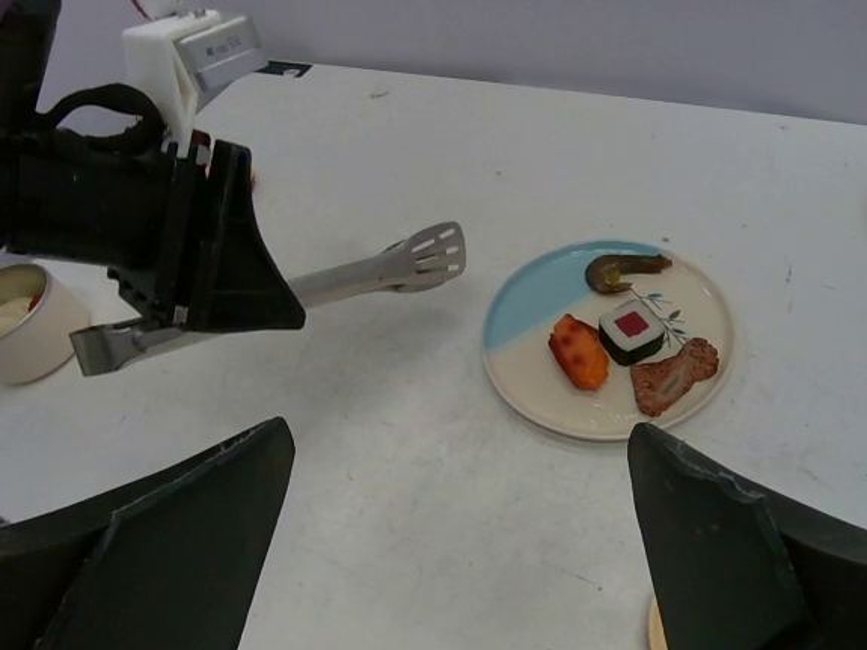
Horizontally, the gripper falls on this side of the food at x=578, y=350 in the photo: left
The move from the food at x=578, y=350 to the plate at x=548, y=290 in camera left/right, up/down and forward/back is 1.6 cm left, 5.7 cm up and 7.0 cm forward.
